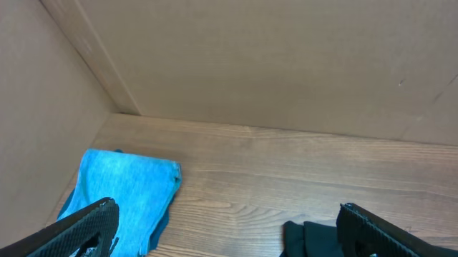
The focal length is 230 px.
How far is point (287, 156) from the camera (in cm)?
67.6
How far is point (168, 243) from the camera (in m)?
0.555
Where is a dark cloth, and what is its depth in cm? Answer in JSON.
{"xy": [310, 238], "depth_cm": 52.4}
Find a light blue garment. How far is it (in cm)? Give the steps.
Position in the image: (134, 178)
Endpoints: (77, 182), (161, 216)
Span in pixels = sqrt((161 - 77)^2 + (216 - 182)^2) = 91 px
Actual span: about 21.6 cm
Distance = focal length * actual span / span in pixels = 230 * 21.6 / 91 = 54.6 cm
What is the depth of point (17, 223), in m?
0.541
